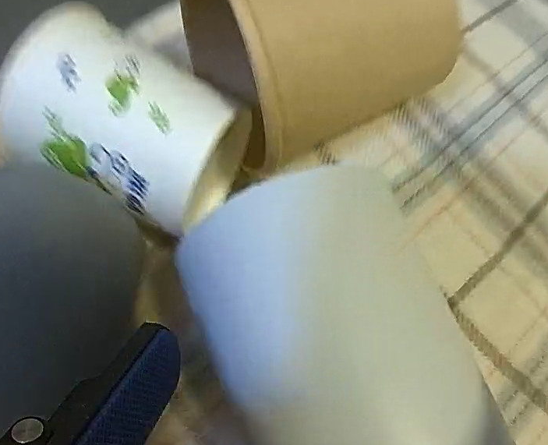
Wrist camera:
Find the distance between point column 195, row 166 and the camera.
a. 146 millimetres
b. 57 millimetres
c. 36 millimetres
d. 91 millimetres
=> a
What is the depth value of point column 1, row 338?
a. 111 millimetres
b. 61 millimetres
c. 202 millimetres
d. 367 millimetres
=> a
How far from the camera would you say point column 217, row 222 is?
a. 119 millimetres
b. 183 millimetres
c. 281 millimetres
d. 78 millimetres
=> a
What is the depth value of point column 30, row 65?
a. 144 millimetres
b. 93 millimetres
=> a
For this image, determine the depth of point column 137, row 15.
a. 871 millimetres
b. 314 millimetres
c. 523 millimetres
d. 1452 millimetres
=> c
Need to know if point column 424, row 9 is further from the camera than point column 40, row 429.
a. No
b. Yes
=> b
